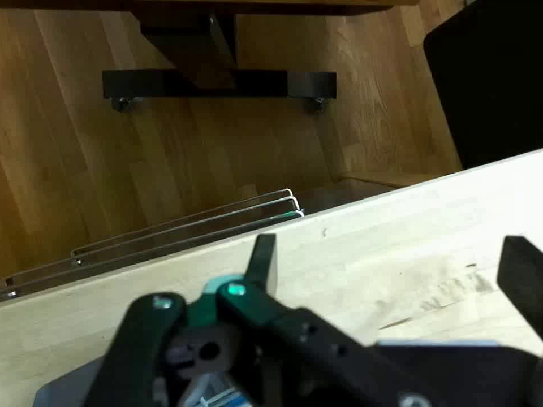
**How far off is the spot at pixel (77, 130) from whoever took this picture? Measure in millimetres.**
1279 millimetres

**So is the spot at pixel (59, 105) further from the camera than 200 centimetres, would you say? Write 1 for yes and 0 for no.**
0

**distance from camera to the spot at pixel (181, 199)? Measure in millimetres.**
1291 millimetres

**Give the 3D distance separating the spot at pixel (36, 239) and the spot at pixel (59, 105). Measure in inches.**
15.9 inches

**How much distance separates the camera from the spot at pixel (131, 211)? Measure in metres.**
1.296 metres

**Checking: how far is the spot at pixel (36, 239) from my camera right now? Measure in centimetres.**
130.7 centimetres

